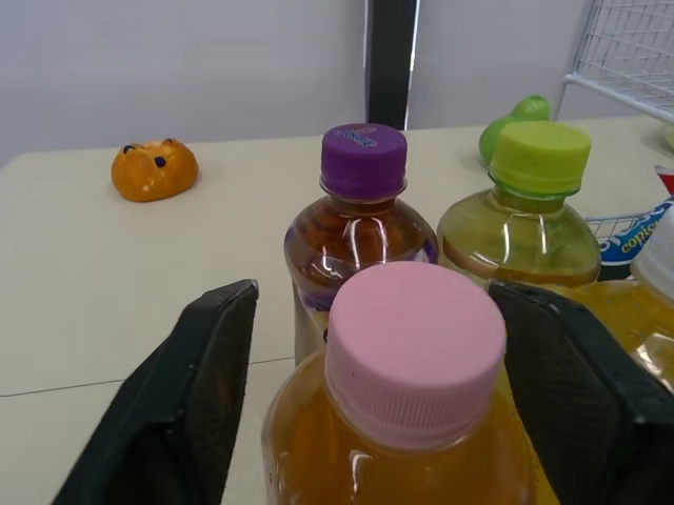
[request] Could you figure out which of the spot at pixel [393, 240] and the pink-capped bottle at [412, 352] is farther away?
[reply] The spot at pixel [393, 240]
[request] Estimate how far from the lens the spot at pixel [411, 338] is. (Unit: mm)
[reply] 66 mm
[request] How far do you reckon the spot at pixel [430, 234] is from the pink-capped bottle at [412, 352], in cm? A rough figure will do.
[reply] 9 cm
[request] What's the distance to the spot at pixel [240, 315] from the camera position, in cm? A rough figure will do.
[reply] 8 cm
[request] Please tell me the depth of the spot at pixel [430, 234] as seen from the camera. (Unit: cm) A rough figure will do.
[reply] 15 cm
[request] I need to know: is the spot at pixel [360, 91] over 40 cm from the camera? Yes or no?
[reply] Yes
